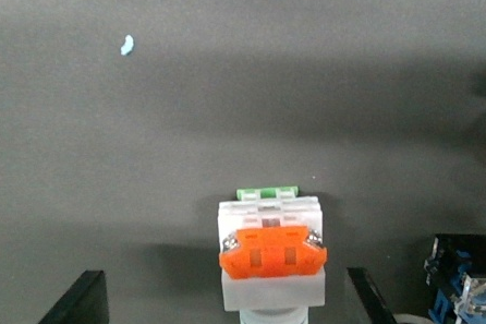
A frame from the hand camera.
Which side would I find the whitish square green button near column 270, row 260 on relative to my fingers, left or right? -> right
